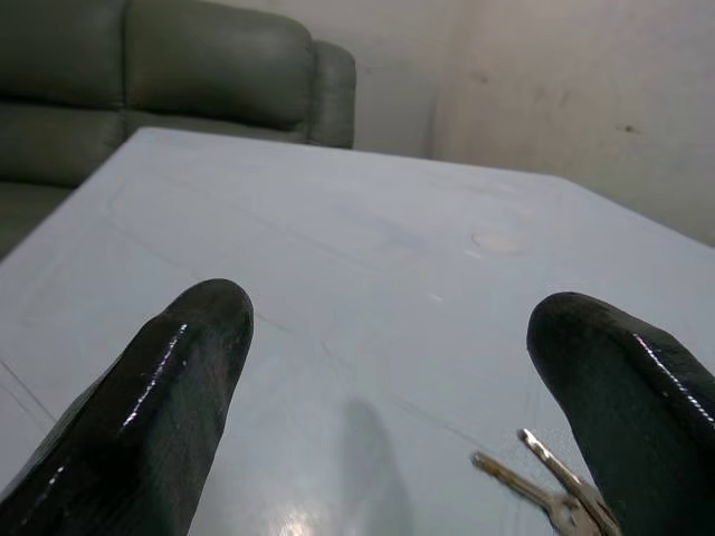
Distance of point 125,399 from the lens? 2.4 in
More than 30 in between the camera and point 374,275? Write 1 for yes and 0 for no. 0
Of point 39,260 and point 264,245, is the latter farther from the camera? Write 1 for yes and 0 for no. 1
What depth does the camera see point 583,382 at? 3.3 in
depth check: point 466,250 beyond point 457,166? Write 1 for yes and 0 for no. 0
